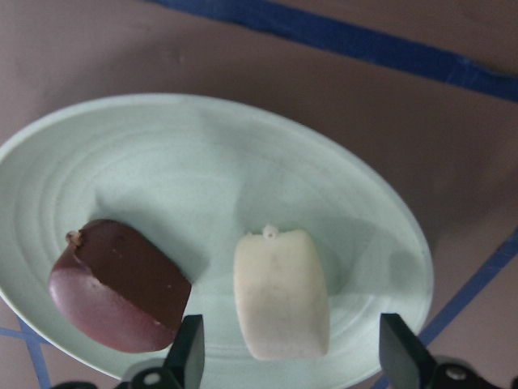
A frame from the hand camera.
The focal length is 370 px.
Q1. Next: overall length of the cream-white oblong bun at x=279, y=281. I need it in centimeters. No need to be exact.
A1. 6 centimeters.

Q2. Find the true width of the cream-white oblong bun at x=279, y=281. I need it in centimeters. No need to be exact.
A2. 4 centimeters.

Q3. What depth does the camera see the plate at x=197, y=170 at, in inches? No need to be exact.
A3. 6 inches.

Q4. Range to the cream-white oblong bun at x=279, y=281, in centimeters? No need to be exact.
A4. 15 centimeters.

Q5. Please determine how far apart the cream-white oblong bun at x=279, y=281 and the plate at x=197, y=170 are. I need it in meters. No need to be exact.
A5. 0.06 meters.

